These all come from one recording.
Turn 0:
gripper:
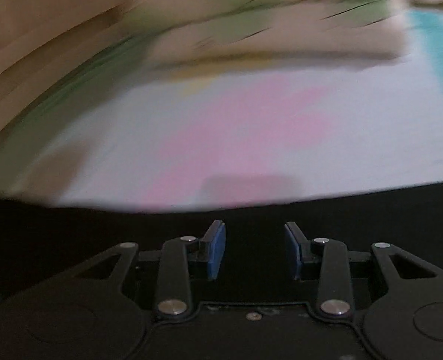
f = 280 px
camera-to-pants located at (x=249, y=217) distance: 26.3 centimetres.
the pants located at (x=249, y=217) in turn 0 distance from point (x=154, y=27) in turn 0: 51.7 centimetres.
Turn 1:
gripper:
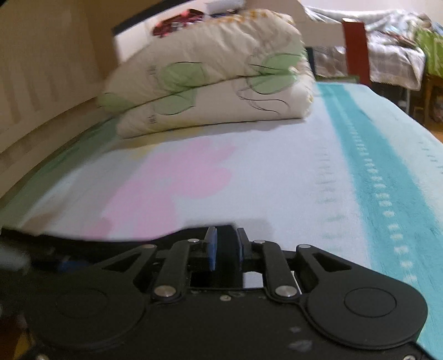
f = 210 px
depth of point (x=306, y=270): 7.2 centimetres.
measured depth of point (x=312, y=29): 63.1 centimetres.
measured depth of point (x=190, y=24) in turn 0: 54.3 centimetres.
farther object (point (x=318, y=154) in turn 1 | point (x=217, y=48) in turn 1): Point (x=217, y=48) in turn 1.
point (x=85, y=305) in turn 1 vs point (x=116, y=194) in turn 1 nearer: Point (x=85, y=305) in turn 1.
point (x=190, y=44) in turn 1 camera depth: 43.2 centimetres.
